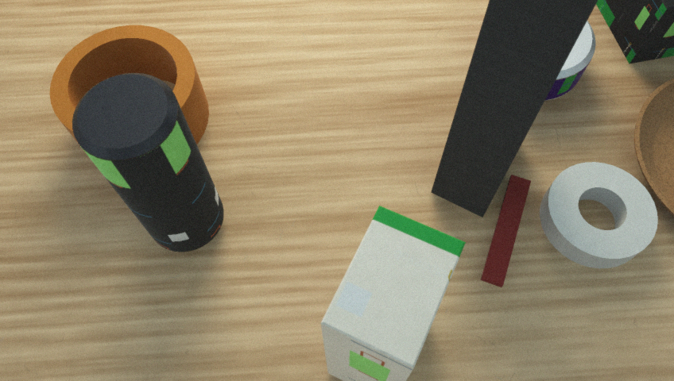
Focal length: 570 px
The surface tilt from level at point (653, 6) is 90°.
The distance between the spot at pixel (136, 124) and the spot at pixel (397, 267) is 15 cm.
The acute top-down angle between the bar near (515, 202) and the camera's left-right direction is 69°.
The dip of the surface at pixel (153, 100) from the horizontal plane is 0°.
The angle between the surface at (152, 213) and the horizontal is 90°.
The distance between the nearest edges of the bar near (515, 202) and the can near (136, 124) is 18 cm.
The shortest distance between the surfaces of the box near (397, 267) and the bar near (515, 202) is 4 cm.
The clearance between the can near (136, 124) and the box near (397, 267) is 11 cm.
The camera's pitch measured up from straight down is 27°.
